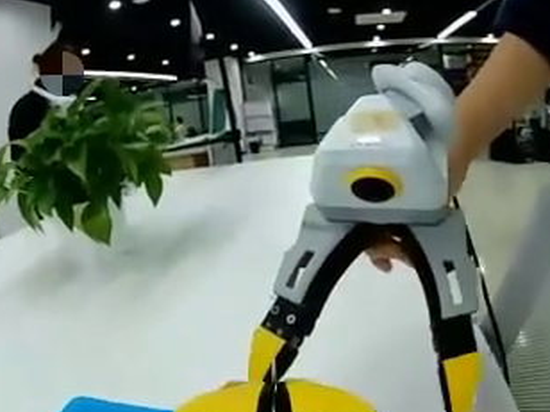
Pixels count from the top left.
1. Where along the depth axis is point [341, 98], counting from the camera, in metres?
5.517
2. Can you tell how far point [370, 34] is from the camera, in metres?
5.318
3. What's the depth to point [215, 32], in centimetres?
499.8
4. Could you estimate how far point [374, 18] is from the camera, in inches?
202.8
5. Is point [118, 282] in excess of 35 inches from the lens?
No
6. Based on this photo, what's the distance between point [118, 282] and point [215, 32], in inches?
204.2
